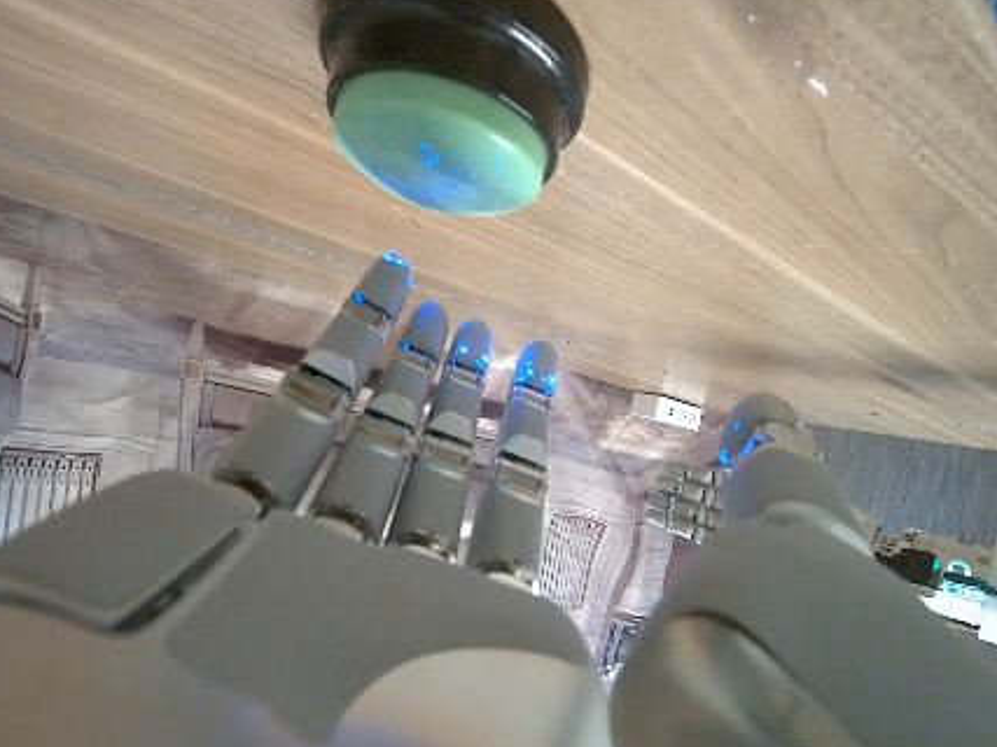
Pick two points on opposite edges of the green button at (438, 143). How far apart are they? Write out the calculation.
Actual size: about 6.2 cm
Opposite edges: (335, 109), (543, 178)
Apparent size = sqrt((543 - 335)^2 + (178 - 109)^2) = 219 px
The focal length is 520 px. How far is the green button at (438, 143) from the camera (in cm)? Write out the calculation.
Distance from the camera = focal length * actual size / apparent size = 520 * 6.2 / 219 = 14.7 cm
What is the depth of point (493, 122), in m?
0.136
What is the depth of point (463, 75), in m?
0.130
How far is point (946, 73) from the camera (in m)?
0.128
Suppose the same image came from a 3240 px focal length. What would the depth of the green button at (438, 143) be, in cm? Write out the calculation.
Distance from the camera = focal length * actual size / apparent size = 3240 * 6.2 / 219 = 91.7 cm
